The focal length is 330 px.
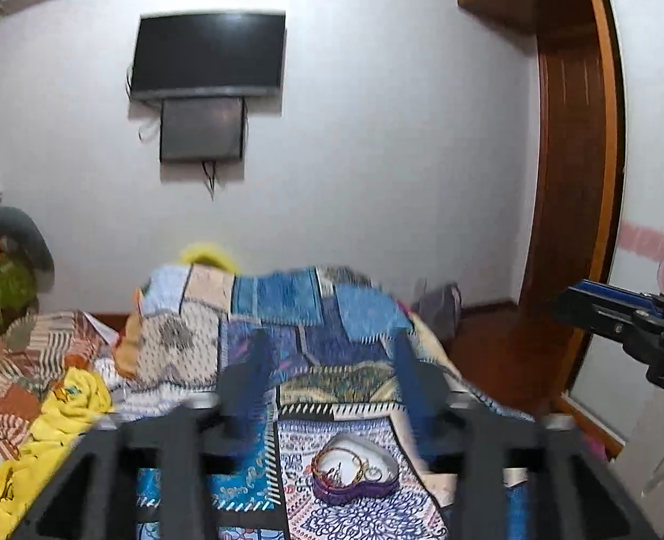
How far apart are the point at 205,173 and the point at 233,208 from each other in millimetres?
216

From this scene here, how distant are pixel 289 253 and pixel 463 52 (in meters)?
1.58

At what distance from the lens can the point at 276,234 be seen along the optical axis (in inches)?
64.92

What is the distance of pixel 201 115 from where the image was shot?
1300mm

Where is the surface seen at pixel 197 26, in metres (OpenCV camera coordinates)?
(-0.630, -1.116, 1.150)

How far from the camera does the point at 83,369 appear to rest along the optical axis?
0.75 meters

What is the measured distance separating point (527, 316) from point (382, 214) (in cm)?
129.8

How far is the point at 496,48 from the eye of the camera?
1.63m

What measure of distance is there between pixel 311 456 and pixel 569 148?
214.7 cm

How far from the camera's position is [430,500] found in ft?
1.00

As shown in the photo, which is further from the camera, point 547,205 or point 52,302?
point 547,205

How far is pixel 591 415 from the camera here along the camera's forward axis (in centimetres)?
96.1

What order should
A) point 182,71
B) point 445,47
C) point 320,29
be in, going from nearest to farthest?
point 182,71 < point 320,29 < point 445,47

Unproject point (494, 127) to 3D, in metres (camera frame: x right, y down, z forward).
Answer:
(1.024, -0.887, 1.786)

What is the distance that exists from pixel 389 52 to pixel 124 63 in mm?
1384

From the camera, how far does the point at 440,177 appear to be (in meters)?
1.79

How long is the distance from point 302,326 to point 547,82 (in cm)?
220.8

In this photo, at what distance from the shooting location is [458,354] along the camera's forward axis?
5.740ft

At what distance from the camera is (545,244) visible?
6.152 feet

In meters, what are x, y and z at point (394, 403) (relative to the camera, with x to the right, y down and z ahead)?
(0.100, 0.216, 0.503)

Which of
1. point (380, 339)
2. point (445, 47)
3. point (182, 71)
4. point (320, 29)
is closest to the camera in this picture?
point (380, 339)

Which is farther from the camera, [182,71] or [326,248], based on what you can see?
[326,248]
